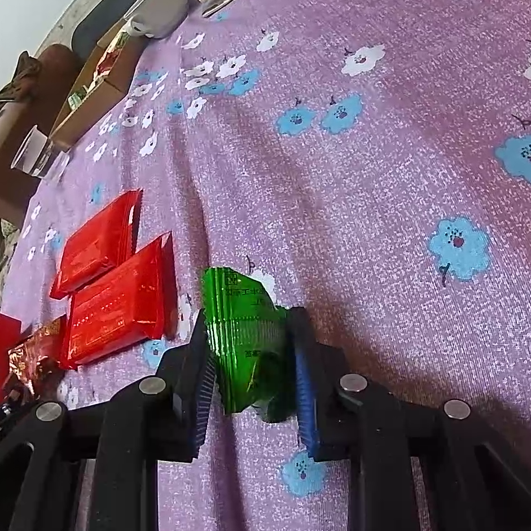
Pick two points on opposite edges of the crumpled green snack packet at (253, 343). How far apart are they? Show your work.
Actual size ~ 2.4 cm
Endpoints: (210, 349), (288, 339)
Apparent size = sqrt((288 - 210)**2 + (349 - 339)**2) = 79 px
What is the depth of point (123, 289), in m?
0.186
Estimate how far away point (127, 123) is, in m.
0.325
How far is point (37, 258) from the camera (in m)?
0.365
